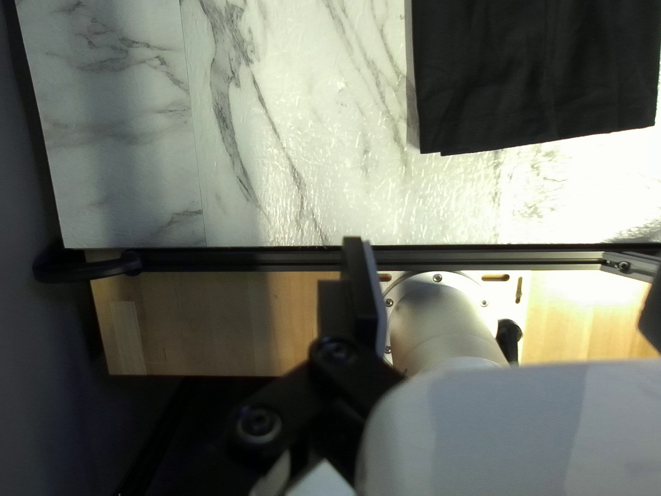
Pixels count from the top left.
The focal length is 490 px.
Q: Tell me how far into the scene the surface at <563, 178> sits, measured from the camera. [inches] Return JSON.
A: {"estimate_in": 19.0}
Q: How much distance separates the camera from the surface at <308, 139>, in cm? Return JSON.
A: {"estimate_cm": 47.9}
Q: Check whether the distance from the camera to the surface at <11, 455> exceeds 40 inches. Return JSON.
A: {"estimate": false}
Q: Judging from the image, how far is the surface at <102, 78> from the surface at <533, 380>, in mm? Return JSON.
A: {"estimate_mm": 497}
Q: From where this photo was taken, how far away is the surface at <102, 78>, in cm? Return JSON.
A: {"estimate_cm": 46.6}
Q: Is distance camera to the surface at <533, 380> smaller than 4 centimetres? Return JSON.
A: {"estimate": false}
